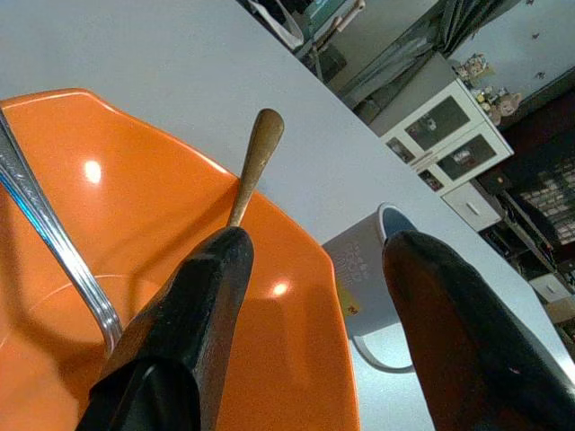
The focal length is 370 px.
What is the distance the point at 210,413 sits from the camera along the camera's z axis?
0.212ft

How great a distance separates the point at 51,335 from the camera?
0.138 meters

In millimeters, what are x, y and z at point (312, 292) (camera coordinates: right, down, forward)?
(12, 43, 200)

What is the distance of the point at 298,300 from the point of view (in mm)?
198

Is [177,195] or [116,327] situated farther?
[177,195]

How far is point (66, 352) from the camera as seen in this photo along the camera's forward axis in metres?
0.138

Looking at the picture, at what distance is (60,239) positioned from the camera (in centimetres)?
11.3

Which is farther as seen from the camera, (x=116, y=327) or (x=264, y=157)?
(x=264, y=157)

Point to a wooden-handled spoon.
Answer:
(253, 162)

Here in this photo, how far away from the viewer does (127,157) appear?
16.5 cm

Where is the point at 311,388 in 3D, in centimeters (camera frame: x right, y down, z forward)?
(1.0, 8.5, 17.5)

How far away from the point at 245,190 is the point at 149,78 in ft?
0.507

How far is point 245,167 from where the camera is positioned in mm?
203

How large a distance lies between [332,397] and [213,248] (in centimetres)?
12.6

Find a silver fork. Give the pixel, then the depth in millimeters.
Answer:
(55,242), 111 millimeters

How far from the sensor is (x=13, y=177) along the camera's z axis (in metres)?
0.100

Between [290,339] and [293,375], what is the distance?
17 millimetres

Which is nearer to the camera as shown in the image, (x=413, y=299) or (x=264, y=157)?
(x=413, y=299)

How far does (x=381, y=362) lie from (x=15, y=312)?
25.5cm
